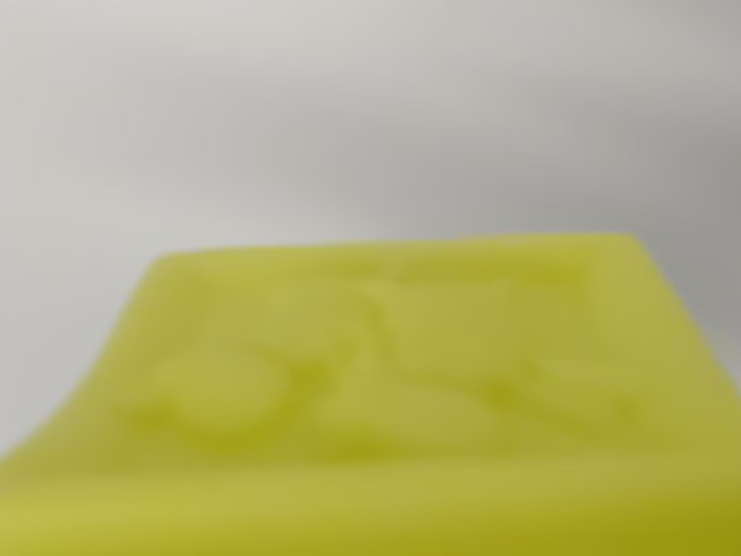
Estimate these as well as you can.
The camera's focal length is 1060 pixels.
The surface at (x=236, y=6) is zero centimetres above the work surface.
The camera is thirty centimetres above the work surface.
